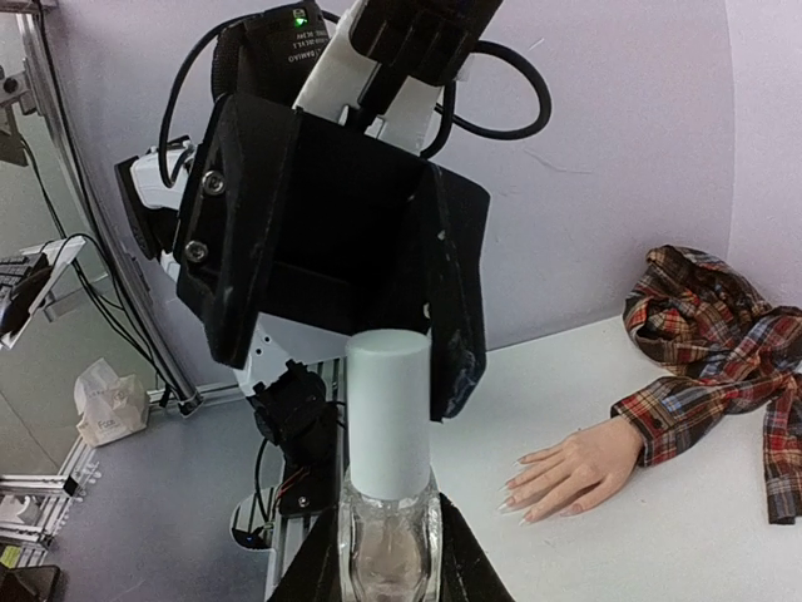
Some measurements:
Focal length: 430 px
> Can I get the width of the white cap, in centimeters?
It measures about 1.5 centimetres.
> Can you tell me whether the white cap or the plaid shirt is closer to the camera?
The white cap is nearer.
